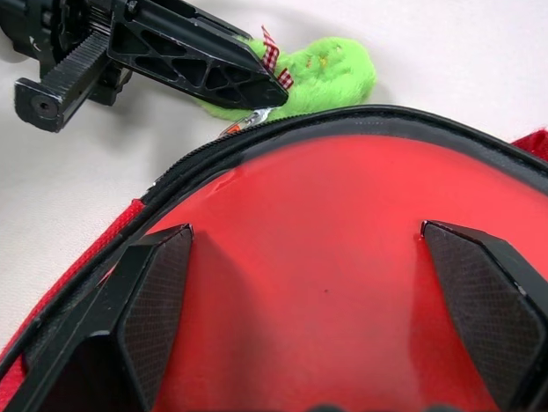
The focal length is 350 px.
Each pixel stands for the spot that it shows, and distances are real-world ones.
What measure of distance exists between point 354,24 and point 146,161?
0.492 feet

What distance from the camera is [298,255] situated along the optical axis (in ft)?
0.339

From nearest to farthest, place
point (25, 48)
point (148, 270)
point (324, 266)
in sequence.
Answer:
point (148, 270) → point (324, 266) → point (25, 48)

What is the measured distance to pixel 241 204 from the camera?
111 millimetres

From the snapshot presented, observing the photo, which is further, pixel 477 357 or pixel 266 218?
pixel 266 218

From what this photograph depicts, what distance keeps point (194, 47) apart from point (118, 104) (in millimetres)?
63

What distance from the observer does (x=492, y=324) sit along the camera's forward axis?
0.235 feet

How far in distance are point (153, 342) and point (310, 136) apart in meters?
0.084

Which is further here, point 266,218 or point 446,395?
point 266,218

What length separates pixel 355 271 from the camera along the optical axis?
0.333ft

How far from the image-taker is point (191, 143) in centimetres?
15.4

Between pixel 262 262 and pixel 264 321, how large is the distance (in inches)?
0.67

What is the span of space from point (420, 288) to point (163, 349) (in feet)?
0.228

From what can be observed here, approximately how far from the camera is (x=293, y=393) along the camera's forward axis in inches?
3.33

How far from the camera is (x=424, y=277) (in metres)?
0.099

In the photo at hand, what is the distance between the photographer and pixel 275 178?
0.115 meters

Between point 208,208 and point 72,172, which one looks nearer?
point 208,208

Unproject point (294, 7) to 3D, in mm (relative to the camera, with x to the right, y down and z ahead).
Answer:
(13, -126, 218)

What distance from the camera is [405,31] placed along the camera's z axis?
0.670ft

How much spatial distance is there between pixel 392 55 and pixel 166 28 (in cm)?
12.5

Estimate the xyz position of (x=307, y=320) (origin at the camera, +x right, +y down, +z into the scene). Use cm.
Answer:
(0.9, 3.1, 9.4)

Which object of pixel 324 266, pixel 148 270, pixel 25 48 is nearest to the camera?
pixel 148 270

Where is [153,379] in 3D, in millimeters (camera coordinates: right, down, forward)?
(-25, 36, 70)
